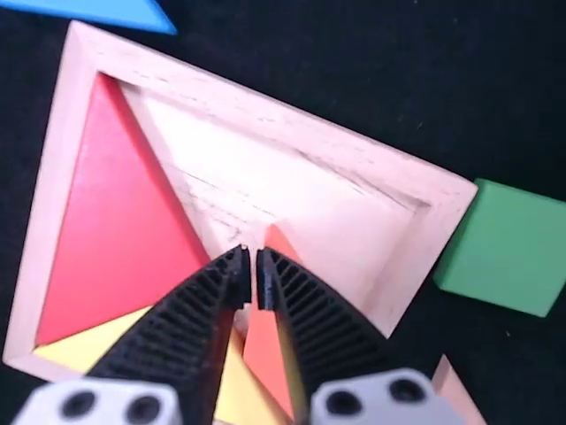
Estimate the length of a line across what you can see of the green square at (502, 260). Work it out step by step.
Physical span ≈ 3.7 cm
Opposite edges: (491, 302), (523, 190)
Span in the image = √((523 - 491)² + (302 - 190)²) = 116 px
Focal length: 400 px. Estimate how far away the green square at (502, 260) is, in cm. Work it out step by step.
Distance = focal length · physical span / span in the image = 400 · 3.7 / 116 = 12.8 cm
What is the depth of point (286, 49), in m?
0.119
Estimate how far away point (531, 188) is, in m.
0.127
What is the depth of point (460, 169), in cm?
12.7
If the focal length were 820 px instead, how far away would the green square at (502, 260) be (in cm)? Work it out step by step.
Distance = focal length · physical span / span in the image = 820 · 3.7 / 116 = 26.2 cm
